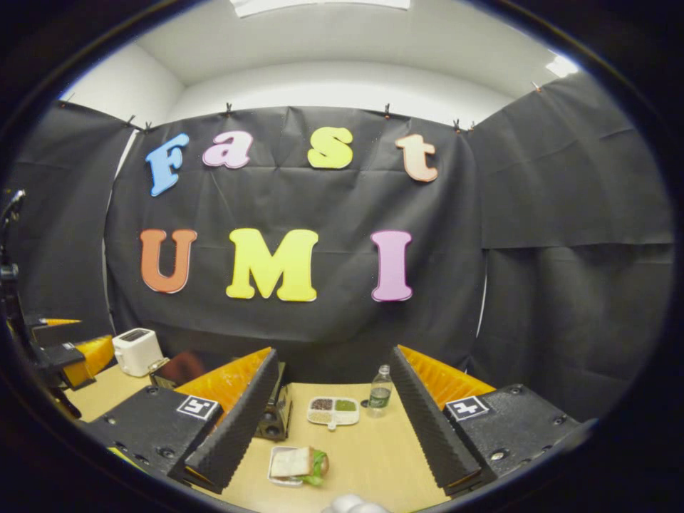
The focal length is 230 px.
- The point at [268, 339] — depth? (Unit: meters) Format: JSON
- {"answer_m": 0.774}
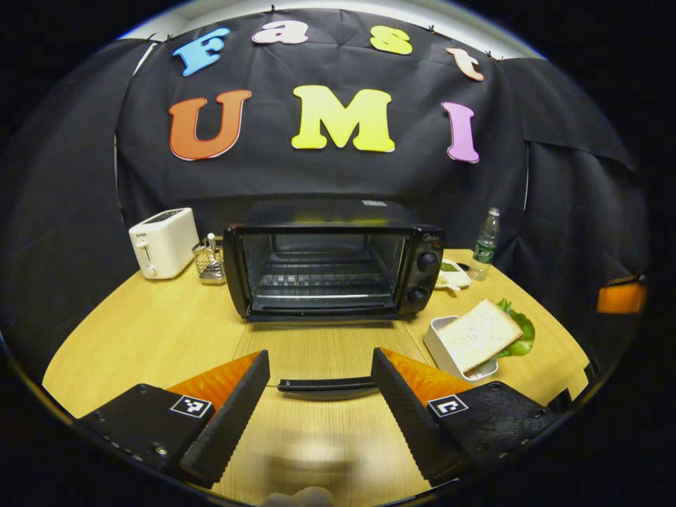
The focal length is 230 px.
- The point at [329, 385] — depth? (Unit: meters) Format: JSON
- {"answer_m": 0.221}
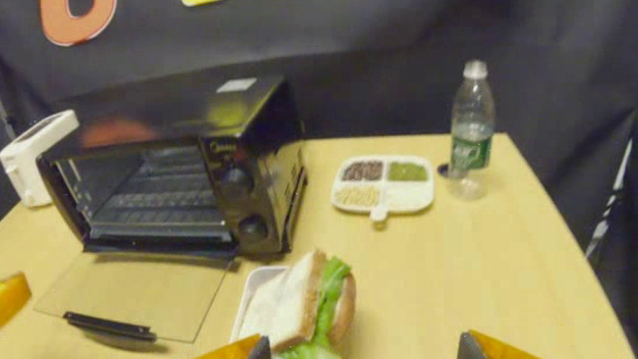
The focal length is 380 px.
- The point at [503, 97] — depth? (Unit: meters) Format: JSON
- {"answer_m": 0.707}
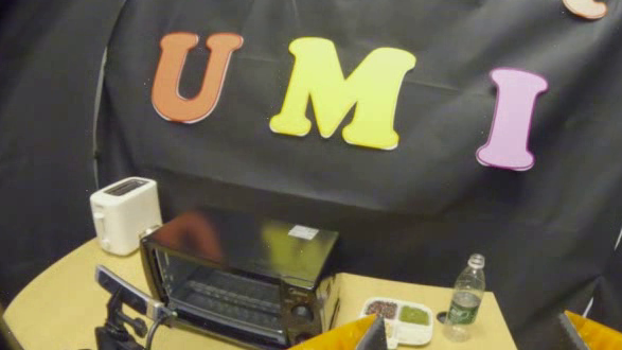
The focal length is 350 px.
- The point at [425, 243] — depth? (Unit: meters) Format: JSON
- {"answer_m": 0.834}
